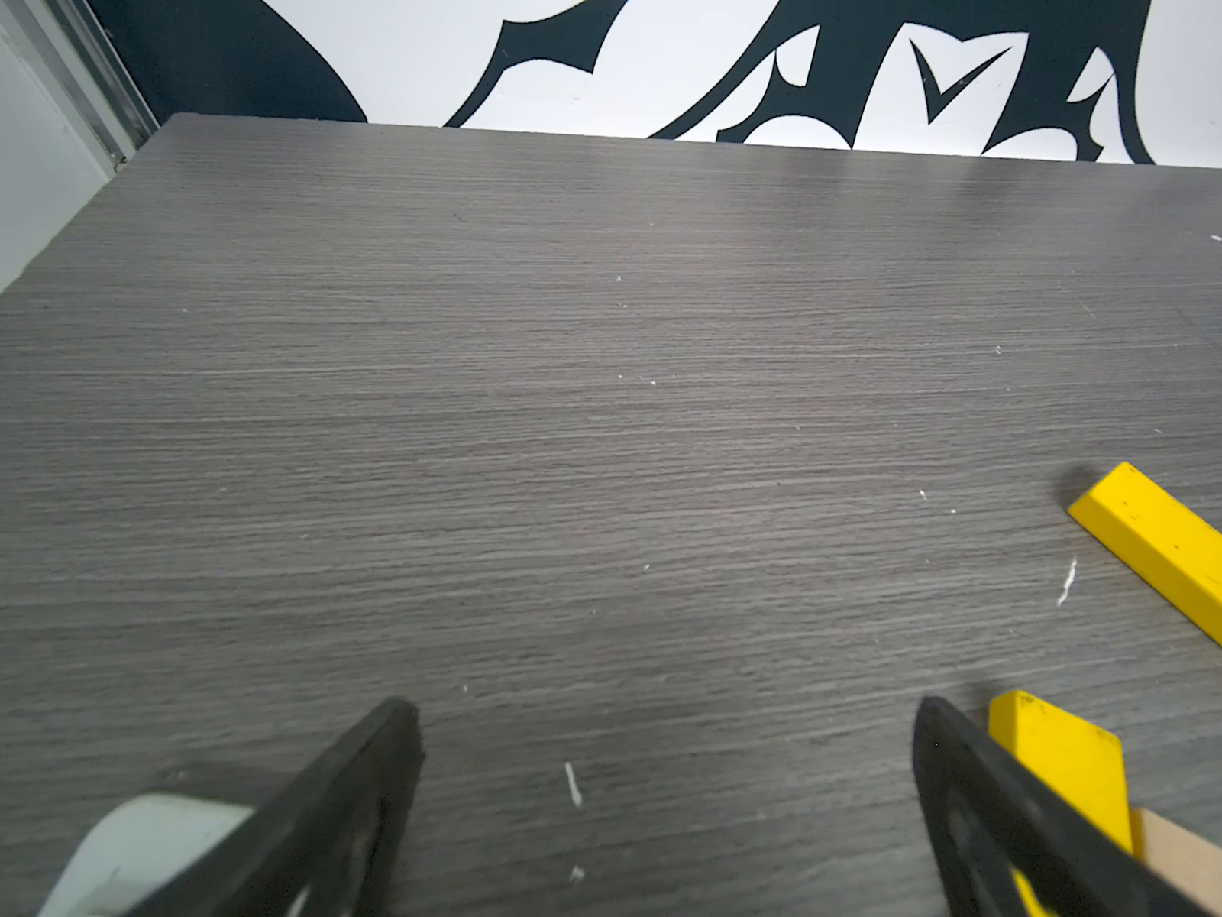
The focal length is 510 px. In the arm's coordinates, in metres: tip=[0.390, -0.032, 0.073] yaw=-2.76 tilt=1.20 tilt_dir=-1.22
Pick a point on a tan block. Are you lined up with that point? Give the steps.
Tan block: at (1198, 873)
Going straight down, the gripper lands at: (633, 790)
Gap right in the picture ≈ 0.138 m
Gap up in the picture ≈ -0.016 m
Picture right, in the arm's axes = (cos(yaw), sin(yaw)) = (cos(-2.76), sin(-2.76)) = (-0.928, -0.372)
Picture up, in the arm's axes = (-sin(yaw), cos(yaw)) = (0.372, -0.928)
Move = gap right * picture right + gap up * picture up = 0.138 * (-0.928, -0.372) + (-0.016) * (0.372, -0.928) = (-0.134, -0.036) m
New position = tip + move = (0.390, -0.032) + (-0.134, -0.036) = (0.256, -0.068) m
Length of the move = sqrt((-0.134)^2 + (-0.036)^2) = 0.139 m
Lined up (within 0.02 m)? 0.139 >= 0.02, so no
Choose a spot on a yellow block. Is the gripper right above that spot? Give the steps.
Yellow block: at (1065, 762)
Going straight down, the gripper lands at: (633, 790)
Gap right in the picture ≈ 0.114 m
Gap up in the picture ≈ 0.005 m
Picture right, in the arm's axes = (cos(yaw), sin(yaw)) = (cos(-2.76), sin(-2.76)) = (-0.928, -0.372)
Picture up, in the arm's axes = (-sin(yaw), cos(yaw)) = (0.372, -0.928)
Move = gap right * picture right + gap up * picture up = 0.114 * (-0.928, -0.372) + 0.005 * (0.372, -0.928) = (-0.104, -0.047) m
New position = tip + move = (0.390, -0.032) + (-0.104, -0.047) = (0.286, -0.079) m
Length of the move = sqrt((-0.104)^2 + (-0.047)^2) = 0.114 m
Lined up (within 0.02 m)? 0.114 >= 0.02, so no
